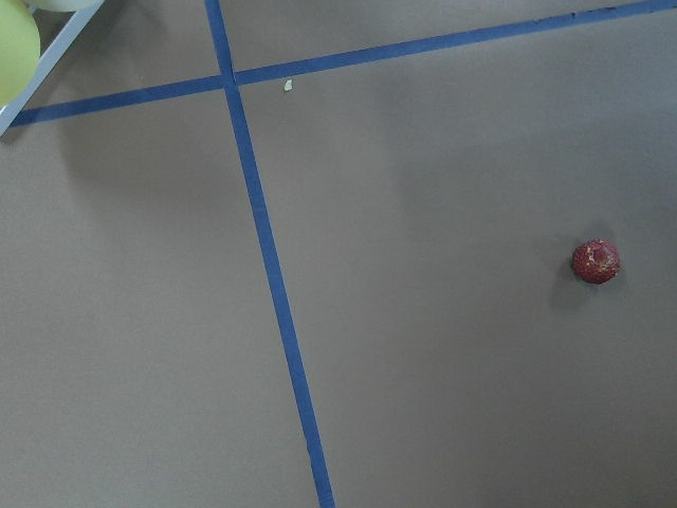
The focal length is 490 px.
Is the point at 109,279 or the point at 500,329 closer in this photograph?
the point at 109,279

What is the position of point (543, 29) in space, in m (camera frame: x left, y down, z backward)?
(-0.154, -0.172, -0.371)

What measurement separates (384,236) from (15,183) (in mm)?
247

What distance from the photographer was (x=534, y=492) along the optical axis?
1.130ft

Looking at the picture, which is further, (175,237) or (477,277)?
(477,277)

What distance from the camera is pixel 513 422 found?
0.35 m

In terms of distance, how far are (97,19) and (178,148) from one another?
0.10 m

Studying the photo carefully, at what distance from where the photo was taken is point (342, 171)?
0.34 metres

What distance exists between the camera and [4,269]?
0.32 meters

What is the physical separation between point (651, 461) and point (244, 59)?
0.41 m

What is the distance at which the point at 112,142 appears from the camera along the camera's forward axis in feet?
1.08

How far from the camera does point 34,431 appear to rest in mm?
311

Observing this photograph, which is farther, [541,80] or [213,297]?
[541,80]

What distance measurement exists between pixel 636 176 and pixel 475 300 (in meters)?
0.16

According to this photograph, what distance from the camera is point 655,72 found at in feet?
1.24

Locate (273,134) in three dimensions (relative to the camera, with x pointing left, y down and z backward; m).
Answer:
(0.046, -0.085, -0.342)

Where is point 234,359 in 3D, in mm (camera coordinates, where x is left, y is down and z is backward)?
(70, 68, -328)

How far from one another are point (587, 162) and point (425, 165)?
0.12 meters

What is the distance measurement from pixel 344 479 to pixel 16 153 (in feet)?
1.00

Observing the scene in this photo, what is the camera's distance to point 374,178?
34.8 cm

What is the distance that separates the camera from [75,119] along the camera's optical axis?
327 mm
